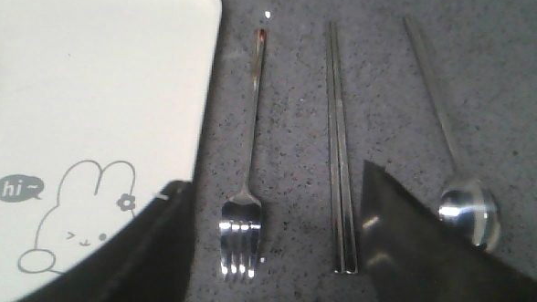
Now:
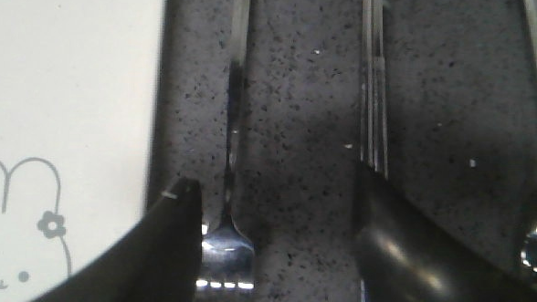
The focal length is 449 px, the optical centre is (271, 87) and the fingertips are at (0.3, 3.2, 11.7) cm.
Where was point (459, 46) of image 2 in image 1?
[388, 96]
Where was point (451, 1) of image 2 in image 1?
[381, 72]
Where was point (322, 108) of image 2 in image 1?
[305, 131]
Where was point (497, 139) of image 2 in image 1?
[417, 148]
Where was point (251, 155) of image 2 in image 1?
[260, 159]
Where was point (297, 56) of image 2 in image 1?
[289, 102]
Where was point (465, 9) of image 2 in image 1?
[389, 77]
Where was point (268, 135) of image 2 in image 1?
[271, 147]
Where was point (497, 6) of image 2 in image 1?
[408, 75]
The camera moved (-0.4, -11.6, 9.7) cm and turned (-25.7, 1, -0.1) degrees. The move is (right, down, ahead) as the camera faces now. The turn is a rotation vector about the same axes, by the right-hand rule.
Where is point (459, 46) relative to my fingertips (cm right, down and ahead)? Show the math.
In image 1: (388, 96)
Lens distortion: small
Without the rotation = (388, 96) rotated by (25.7, -1, 0.1) degrees = (391, -117)
Shift in y = -117 - 46 = -163 px
Pixels from centre = -117 - 87 = -204 px
Depth = (focal length × move down - pixels from centre × move ahead) / shift = (449 × (-11.6) - (-204) × 9.7) / (-163) = (-5208.4 - (-1978.8)) / (-163) = -3229.6 / (-163) = 19.8 cm
Right of the camera = (x - centre x) × depth / focal length = (459 - 271) × 19.8 / 449 = 8.3 cm
Down from the camera = (y - centre y) × depth / focal length = (46 - 87) × 19.8 / 449 = -1.8 cm
Offset = (right, down, depth) - fingertips = (8.3, -1.8, 19.8) - (0.3, 3.2, 11.7) = (8.0, -5.0, 8.1) cm
Between the fingers? no
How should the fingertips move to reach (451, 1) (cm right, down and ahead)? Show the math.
In image 1: (381, 72)
Lens distortion: small
Without the rotation = (381, 72) rotated by (25.7, -1, 0.1) degrees = (386, -147)
Shift in y = -147 - 1 = -148 px
Pixels from centre = -147 - 87 = -234 px
Depth = (focal length × move down - pixels from centre × move ahead) / shift = (449 × (-11.6) - (-234) × 9.7) / (-148) = (-5208.4 - (-2269.8)) / (-148) = -2938.6 / (-148) = 19.9 cm
Right of the camera = (x - centre x) × depth / focal length = (451 - 271) × 19.9 / 449 = 8.0 cm
Down from the camera = (y - centre y) × depth / focal length = (1 - 87) × 19.9 / 449 = -3.8 cm
Offset = (right, down, depth) - fingertips = (8.0, -3.8, 19.9) - (0.3, 3.2, 11.7) = (7.7, -7.0, 8.2) cm
Between the fingers? no
